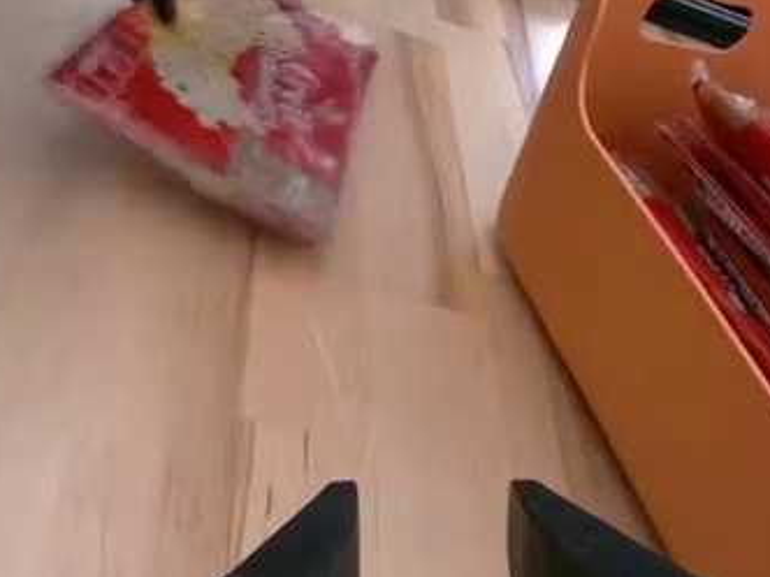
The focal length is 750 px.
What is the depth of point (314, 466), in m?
0.225
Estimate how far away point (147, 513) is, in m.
0.200
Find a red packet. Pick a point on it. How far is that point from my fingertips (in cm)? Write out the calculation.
Where the fingertips would meet: at (447, 507), depth ≈ 10.9 cm
Red packet: at (228, 89), depth ≈ 26.7 cm
Ahead = object depth − fingertip depth = 26.7 − 10.9 = 15.8 cm
Right of the fingertips ≈ -6.3 cm
Down from the fingertips ≈ -12.2 cm
Distance = √(ahead² + right² + down²) = √(15.8² + (-6.3)² + (-12.2)²) = 20.9 cm
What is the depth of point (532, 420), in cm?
26.6
